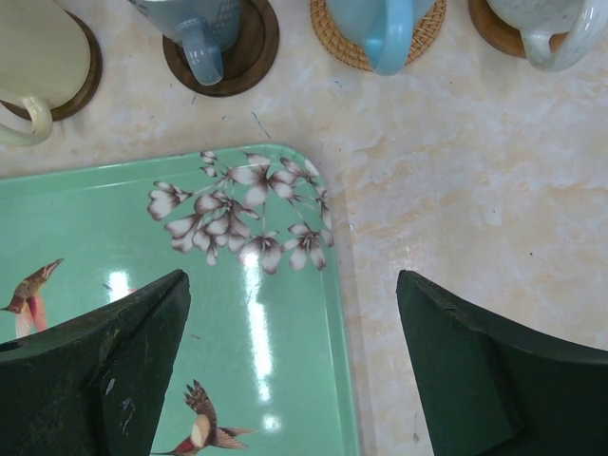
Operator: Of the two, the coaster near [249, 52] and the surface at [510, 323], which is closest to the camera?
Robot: the surface at [510, 323]
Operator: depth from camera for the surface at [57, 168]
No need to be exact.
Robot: 29 centimeters
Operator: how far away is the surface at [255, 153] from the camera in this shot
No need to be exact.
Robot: 27 centimeters
